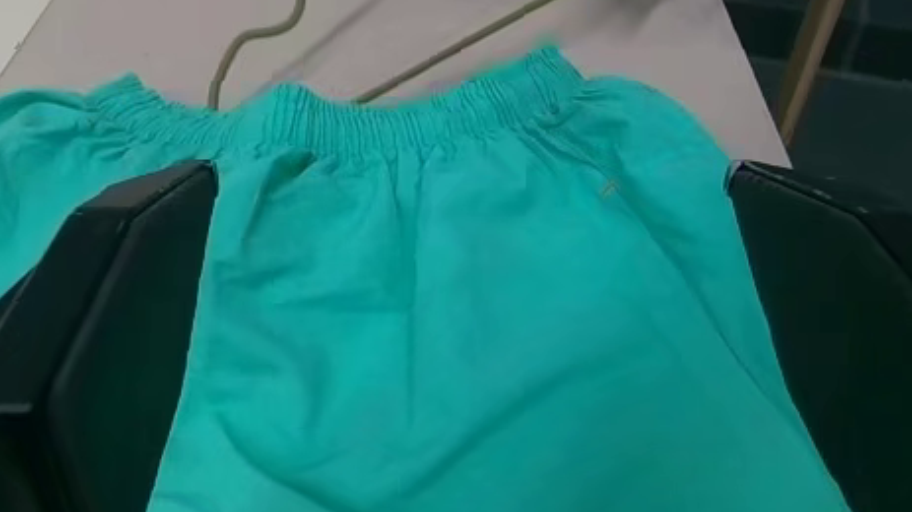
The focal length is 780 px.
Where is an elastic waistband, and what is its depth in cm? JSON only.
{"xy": [526, 89], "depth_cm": 32.5}
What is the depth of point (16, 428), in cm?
6.0
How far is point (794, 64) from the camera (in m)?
0.875
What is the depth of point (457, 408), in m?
0.244
